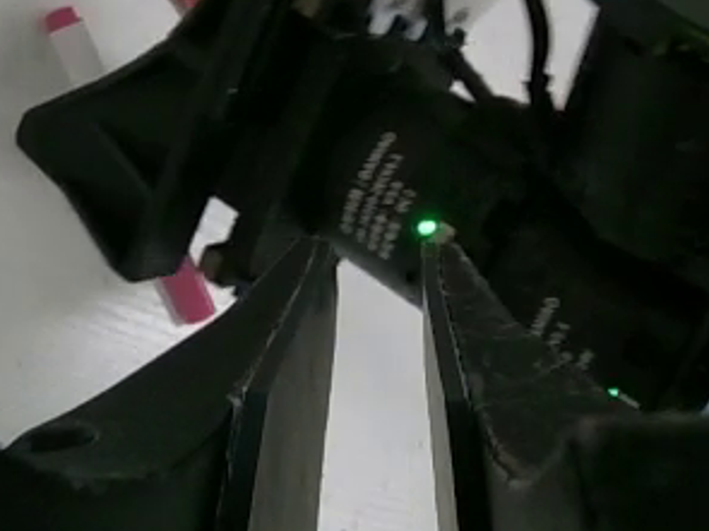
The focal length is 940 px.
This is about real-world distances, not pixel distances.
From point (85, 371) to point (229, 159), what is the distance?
0.117 meters

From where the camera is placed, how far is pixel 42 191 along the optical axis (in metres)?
0.322

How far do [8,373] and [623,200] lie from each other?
0.686 feet

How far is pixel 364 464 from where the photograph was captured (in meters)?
0.413

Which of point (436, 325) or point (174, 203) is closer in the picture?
point (436, 325)

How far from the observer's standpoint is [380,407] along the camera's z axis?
1.386 ft

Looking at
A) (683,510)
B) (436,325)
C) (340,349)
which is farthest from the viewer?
(340,349)

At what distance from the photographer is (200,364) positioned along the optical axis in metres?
0.096

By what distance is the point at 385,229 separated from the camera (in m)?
0.236

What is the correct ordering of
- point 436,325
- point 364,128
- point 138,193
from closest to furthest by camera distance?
point 436,325, point 364,128, point 138,193

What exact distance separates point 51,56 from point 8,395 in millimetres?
114

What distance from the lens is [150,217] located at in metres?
0.251

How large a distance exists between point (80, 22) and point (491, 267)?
19.3 cm

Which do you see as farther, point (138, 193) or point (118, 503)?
point (138, 193)

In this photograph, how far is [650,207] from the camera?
0.189m

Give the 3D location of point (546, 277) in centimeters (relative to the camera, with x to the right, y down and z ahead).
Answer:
(4.4, 0.3, 21.4)

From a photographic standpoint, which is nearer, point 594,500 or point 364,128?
point 594,500

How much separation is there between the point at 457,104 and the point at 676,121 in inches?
2.78

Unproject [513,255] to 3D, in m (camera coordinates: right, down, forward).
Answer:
(0.037, -0.002, 0.218)

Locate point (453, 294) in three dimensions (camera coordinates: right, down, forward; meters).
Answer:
(0.012, 0.003, 0.115)

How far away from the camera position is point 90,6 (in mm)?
339

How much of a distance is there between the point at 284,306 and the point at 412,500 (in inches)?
13.16

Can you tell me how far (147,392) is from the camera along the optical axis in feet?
0.291
